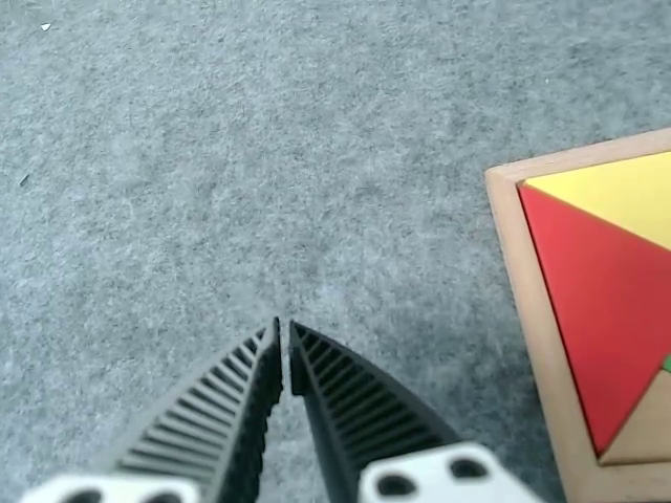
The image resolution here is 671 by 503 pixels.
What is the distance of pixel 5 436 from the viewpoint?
214mm

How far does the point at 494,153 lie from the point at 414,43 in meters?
0.079

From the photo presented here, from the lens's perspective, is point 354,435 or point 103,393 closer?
point 354,435

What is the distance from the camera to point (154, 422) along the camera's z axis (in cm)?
8.7

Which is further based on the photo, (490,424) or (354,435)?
(490,424)

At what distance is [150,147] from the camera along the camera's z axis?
26.7 cm

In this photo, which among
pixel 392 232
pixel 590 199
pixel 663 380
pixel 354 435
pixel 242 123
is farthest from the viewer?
pixel 242 123

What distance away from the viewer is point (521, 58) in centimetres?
20.6

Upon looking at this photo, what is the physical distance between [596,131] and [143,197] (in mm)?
213

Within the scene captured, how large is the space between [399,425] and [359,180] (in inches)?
5.40

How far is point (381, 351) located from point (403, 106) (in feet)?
0.374

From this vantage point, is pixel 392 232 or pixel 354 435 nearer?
pixel 354 435

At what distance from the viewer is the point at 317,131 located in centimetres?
22.9

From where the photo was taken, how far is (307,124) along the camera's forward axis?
0.233 m

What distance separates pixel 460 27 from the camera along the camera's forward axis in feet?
0.740

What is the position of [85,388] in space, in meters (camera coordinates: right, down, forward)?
(-0.110, 0.059, 0.211)

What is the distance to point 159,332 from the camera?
210mm

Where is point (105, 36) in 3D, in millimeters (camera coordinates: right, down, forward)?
(-162, -155, 337)

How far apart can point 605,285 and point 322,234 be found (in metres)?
0.106

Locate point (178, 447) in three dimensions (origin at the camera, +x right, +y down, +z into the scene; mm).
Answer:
(-27, 33, 81)

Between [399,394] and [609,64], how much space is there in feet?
0.561

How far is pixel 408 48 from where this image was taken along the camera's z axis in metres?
0.232

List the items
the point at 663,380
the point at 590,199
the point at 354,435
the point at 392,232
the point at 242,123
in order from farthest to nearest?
1. the point at 242,123
2. the point at 392,232
3. the point at 590,199
4. the point at 663,380
5. the point at 354,435
